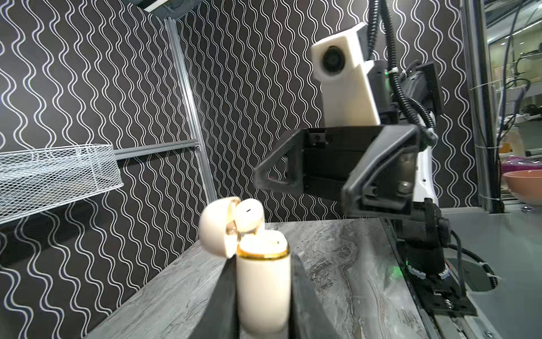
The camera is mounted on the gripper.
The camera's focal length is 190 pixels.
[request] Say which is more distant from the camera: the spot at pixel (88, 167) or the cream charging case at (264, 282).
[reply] the spot at pixel (88, 167)
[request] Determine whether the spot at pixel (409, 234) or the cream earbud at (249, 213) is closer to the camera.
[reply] the cream earbud at (249, 213)
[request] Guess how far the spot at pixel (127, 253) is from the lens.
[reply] approx. 60.3 cm
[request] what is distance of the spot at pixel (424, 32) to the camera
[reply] approx. 56.4 cm
